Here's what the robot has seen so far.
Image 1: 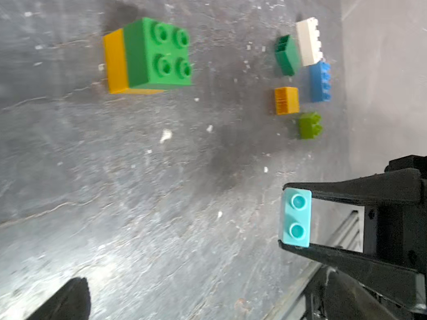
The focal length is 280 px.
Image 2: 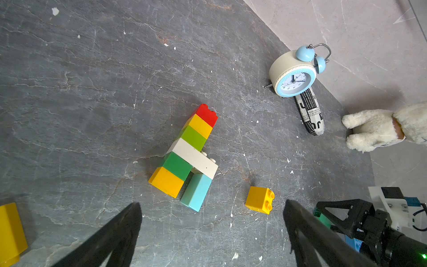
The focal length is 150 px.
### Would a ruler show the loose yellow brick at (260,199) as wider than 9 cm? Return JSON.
{"estimate": false}

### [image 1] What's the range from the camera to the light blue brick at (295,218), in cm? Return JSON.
{"estimate_cm": 17.0}

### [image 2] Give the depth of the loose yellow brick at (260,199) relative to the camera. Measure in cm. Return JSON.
{"estimate_cm": 22.8}

